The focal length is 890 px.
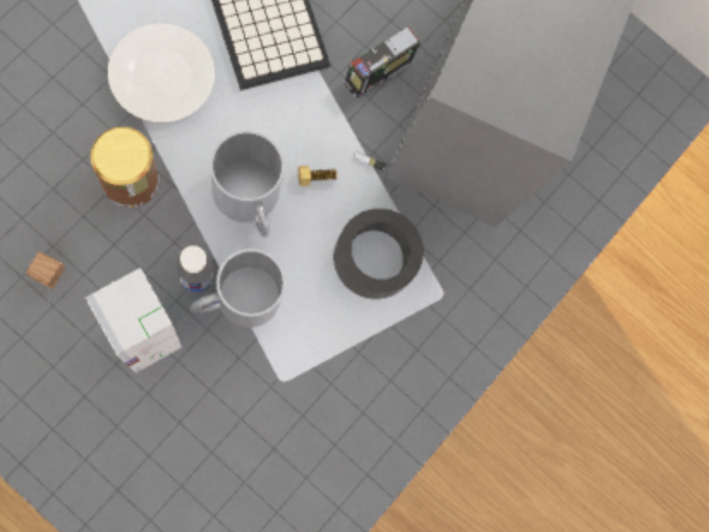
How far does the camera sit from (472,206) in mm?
1190

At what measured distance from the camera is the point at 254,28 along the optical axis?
1220 millimetres

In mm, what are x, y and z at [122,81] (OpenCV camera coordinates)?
(-312, -248, 1184)

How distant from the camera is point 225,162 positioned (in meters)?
1.173

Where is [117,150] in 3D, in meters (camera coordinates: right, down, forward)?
(-0.286, -0.140, 1.062)

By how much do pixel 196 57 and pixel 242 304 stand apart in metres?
0.346

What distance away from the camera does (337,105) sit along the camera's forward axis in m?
1.231

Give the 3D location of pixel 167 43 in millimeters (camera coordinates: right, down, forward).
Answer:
(-256, -304, 1208)

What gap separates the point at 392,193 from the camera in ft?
3.989

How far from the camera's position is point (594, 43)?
99.2 cm

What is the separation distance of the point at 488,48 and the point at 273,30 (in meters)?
0.369

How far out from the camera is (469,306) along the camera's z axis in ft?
3.928

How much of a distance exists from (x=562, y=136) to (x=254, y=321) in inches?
16.82

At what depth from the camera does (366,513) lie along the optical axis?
1.121 meters

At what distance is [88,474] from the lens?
3.555 ft
